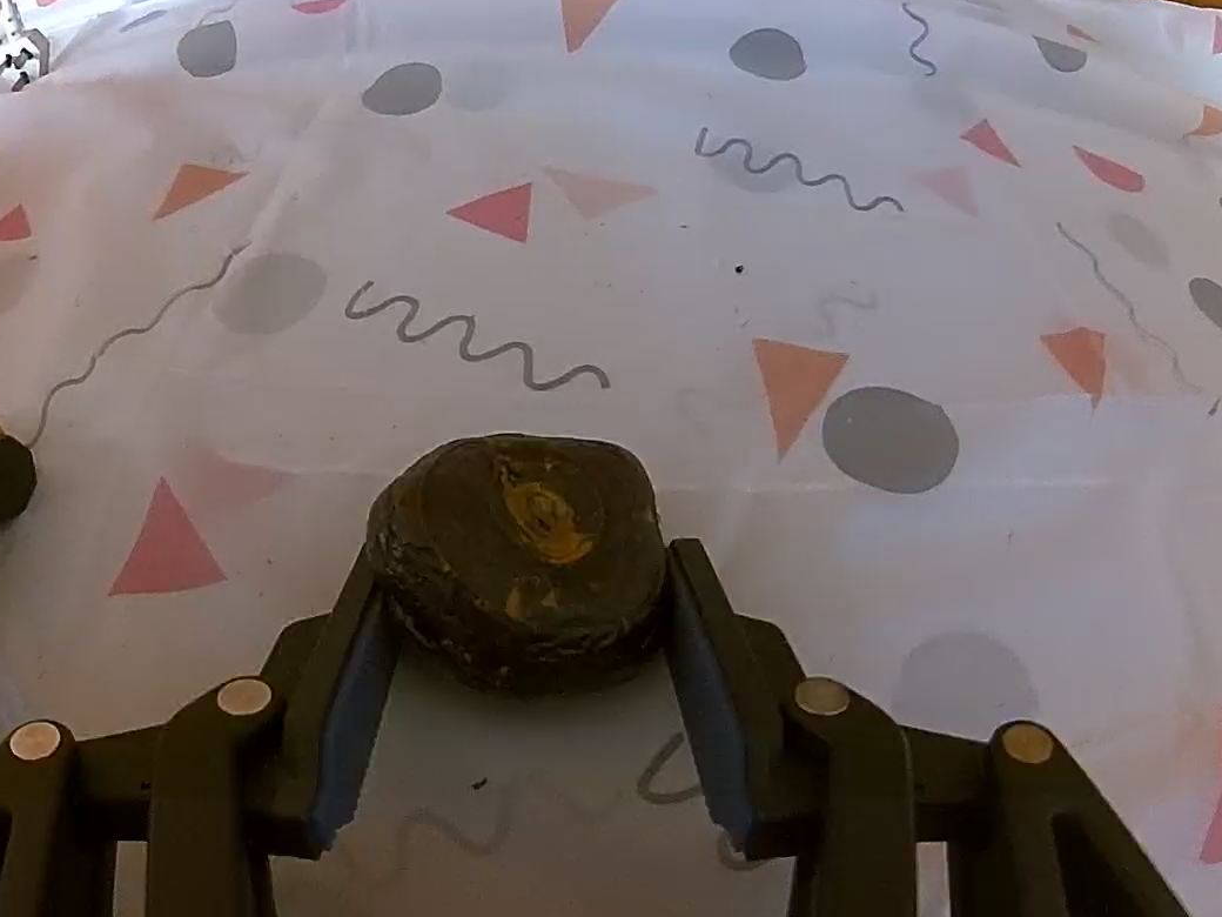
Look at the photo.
Query: Range to the dark brown fruit seen at (517, 563)? Give it in cm. Number only.
Result: 10.2
Query: The dark brown fruit seen at (517, 563) width? Give it in cm. Number only.
Result: 4.5
